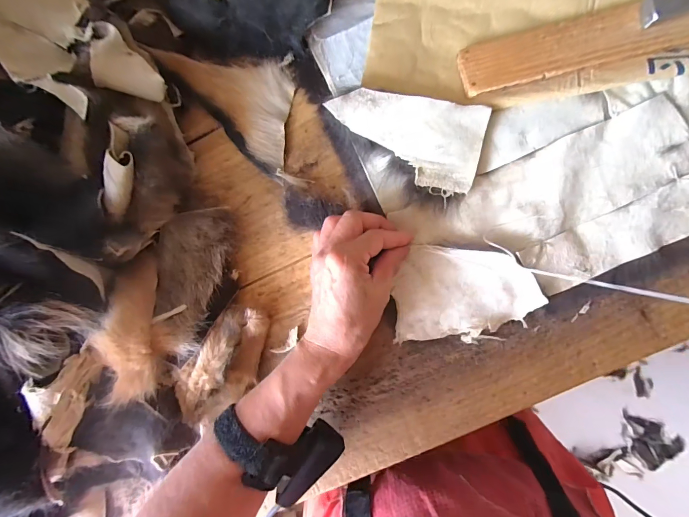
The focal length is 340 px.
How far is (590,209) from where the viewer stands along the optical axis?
301 mm

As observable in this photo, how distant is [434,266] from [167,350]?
25.8 centimetres

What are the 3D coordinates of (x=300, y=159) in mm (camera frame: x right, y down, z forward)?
(-45, -103, 350)

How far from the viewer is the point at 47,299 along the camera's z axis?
0.865 ft

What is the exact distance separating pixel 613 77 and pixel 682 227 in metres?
0.142

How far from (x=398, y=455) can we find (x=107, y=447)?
26.9 cm

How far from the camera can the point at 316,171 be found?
34.7cm

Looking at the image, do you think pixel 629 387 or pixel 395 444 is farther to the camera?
pixel 629 387

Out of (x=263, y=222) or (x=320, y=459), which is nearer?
(x=320, y=459)

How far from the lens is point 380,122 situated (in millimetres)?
312

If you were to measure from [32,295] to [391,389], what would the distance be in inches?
12.21

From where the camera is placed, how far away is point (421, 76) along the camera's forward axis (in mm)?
321

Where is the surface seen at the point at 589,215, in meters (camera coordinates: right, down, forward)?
(0.219, -0.038, 0.300)

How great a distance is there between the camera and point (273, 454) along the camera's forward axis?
0.828 feet

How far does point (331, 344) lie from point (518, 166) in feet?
0.769

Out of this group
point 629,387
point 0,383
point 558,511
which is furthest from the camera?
point 629,387

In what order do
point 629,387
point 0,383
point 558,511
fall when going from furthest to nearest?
1. point 629,387
2. point 558,511
3. point 0,383

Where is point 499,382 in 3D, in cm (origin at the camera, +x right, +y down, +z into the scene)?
(14.3, 11.4, 31.0)

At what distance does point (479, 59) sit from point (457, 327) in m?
0.246

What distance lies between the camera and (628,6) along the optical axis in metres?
0.293

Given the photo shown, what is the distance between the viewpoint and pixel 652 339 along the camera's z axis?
29.1 centimetres

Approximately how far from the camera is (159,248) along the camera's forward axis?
1.156 ft
